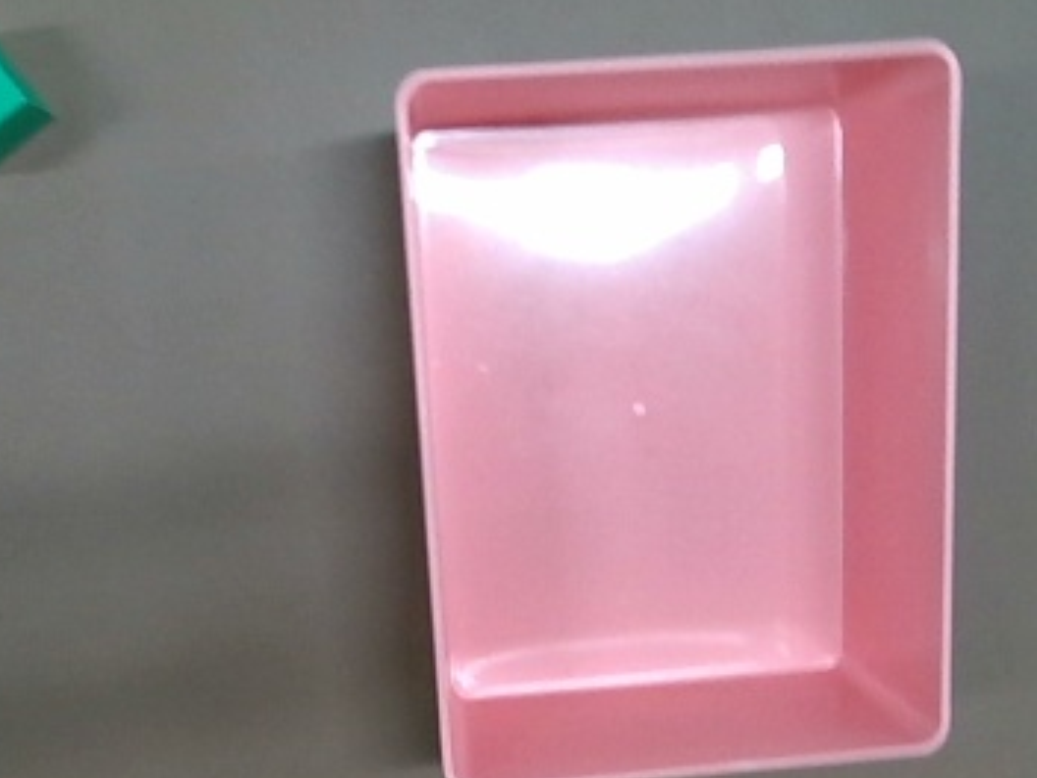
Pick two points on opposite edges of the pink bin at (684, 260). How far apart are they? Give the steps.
Physical size: about 25.5 cm
Edge pixels: (422, 434), (952, 402)
Size in the image = sqrt((952 - 422)^2 + (434 - 402)^2) = 531 px
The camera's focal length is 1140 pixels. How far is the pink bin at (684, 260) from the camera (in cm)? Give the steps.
Depth = focal length * physical size / size in the image = 1140 * 25.5 / 531 = 54.7 cm
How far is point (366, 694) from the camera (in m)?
0.623
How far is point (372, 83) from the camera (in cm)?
56.2
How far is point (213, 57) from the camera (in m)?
0.555
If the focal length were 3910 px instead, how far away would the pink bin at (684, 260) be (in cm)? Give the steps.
Depth = focal length * physical size / size in the image = 3910 * 25.5 / 531 = 187.8 cm
